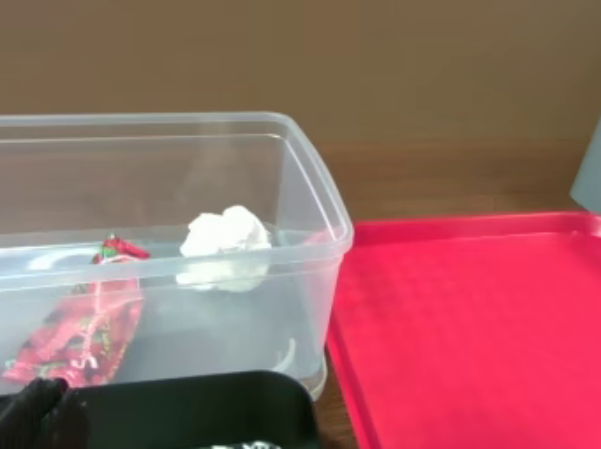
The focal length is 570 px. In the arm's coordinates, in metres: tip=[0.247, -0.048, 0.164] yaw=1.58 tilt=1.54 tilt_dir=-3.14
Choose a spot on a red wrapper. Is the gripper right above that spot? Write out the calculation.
Red wrapper: at (74, 347)
Going straight down, the gripper lands: below the image
Gap right in the image ≈ -0.116 m
Gap up in the image ≈ 0.126 m
Image right, in the arm's axes = (cos(yaw), sin(yaw)) = (cos(1.58), sin(1.58)) = (-0.009, 1.000)
Image up, in the arm's axes = (-sin(yaw), cos(yaw)) = (-1.000, -0.009)
Move = gap right * image right + gap up * image up = -0.116 * (-0.009, 1.000) + 0.126 * (-1.000, -0.009) = (-0.125, -0.117) m
Goal = tip + move = (0.247, -0.048) + (-0.125, -0.117) = (0.122, -0.165) m
Length of the move = sqrt((-0.125)^2 + (-0.117)^2) = 0.171 m
Lined up (within 0.02 m)? 0.171 >= 0.02, so no
